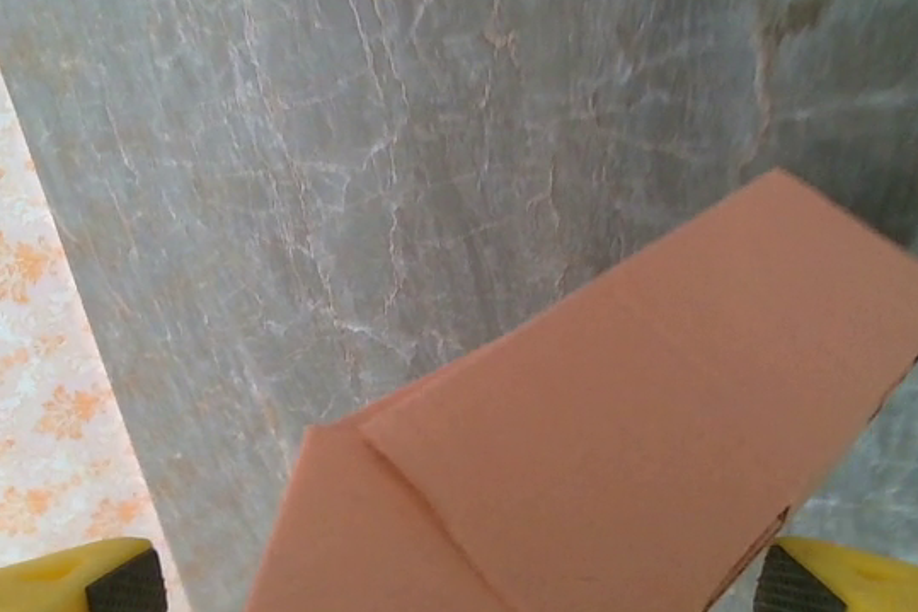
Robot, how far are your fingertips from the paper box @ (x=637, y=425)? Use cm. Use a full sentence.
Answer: Distance from the claw tips to the paper box @ (x=637, y=425) is estimated at 3.2 centimeters.
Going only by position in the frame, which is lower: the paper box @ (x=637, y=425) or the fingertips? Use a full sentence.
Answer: In the frame, the fingertips appear lower than the paper box @ (x=637, y=425).
